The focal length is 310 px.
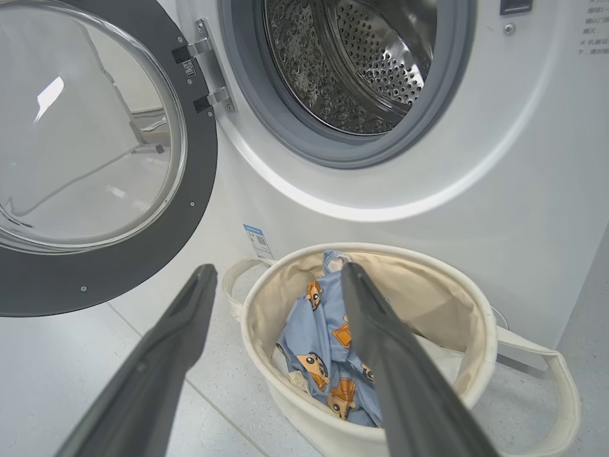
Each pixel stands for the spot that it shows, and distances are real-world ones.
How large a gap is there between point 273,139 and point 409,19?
383 millimetres

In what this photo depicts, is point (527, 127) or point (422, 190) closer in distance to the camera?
point (527, 127)

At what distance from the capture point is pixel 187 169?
49.8 centimetres

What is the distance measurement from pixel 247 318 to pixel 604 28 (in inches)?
17.27

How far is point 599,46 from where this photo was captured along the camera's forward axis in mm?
224

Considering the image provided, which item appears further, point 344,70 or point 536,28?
point 344,70

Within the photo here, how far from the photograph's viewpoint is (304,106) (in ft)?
1.790

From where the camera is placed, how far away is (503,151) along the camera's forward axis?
30.9cm

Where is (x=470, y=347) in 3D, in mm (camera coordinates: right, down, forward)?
(197, 142, 384)

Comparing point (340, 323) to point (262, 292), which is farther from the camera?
point (262, 292)

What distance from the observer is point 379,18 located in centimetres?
65.9

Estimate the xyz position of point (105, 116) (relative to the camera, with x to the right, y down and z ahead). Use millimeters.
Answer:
(-260, -147, 382)

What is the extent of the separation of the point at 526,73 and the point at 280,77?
371 millimetres

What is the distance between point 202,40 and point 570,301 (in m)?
0.596

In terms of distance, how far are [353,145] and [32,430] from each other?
2.825 feet

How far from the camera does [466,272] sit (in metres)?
0.428

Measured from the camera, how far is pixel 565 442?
0.289 metres

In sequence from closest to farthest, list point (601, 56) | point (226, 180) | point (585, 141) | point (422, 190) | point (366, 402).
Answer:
point (601, 56)
point (585, 141)
point (366, 402)
point (422, 190)
point (226, 180)

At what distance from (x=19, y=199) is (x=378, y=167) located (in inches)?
17.84

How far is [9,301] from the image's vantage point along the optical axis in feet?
1.159

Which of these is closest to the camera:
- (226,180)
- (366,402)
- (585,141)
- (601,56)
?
(601,56)

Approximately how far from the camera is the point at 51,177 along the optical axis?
0.355m

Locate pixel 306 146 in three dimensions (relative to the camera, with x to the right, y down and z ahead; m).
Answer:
(0.001, -0.129, 0.493)
